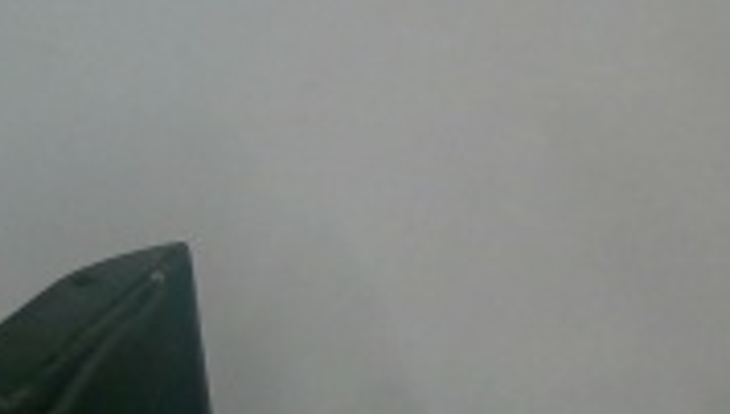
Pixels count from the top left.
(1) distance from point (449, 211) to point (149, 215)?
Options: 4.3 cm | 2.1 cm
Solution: 4.3 cm
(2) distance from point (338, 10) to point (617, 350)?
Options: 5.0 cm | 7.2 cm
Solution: 7.2 cm
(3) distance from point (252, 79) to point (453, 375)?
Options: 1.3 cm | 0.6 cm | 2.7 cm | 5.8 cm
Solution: 5.8 cm
